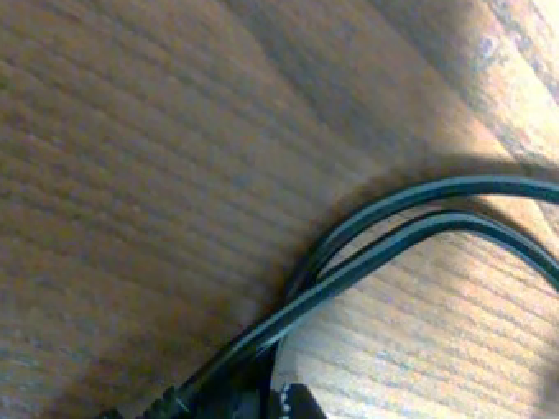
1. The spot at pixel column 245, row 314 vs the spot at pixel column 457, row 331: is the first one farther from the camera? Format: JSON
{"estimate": false}
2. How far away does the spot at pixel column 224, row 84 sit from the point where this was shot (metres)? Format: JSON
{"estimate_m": 0.080}
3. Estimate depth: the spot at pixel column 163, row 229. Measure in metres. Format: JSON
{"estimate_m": 0.081}
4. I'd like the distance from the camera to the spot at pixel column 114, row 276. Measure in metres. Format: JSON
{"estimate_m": 0.080}
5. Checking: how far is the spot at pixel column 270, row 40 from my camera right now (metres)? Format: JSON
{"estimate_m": 0.081}
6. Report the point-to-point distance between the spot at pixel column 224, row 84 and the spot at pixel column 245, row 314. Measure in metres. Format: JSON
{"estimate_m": 0.039}
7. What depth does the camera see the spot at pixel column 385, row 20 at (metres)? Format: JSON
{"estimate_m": 0.089}
